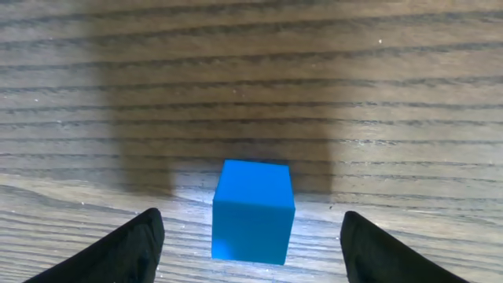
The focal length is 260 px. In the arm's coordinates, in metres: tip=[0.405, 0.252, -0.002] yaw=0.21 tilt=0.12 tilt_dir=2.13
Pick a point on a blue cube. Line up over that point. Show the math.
Blue cube: pixel (253, 207)
Where the gripper would land: (251, 223)
Gap right in the image ≈ 0.001 m
Gap up in the image ≈ 0.016 m
Image right, in the arm's axes = (cos(yaw), sin(yaw)) = (cos(0.21), sin(0.21)) = (0.978, 0.208)
Image up, in the arm's axes = (-sin(yaw), cos(yaw)) = (-0.208, 0.978)
Move = gap right * image right + gap up * image up = 0.001 * (0.978, 0.208) + 0.016 * (-0.208, 0.978) = (-0.002, 0.016) m
Target = tip + move = (0.405, 0.252) + (-0.002, 0.016) = (0.403, 0.268) m
Distance to move = sqrt((-0.002)^2 + 0.016^2) = 0.016 m
Already lined up (within 0.02 m)? 0.016 < 0.02, so yes
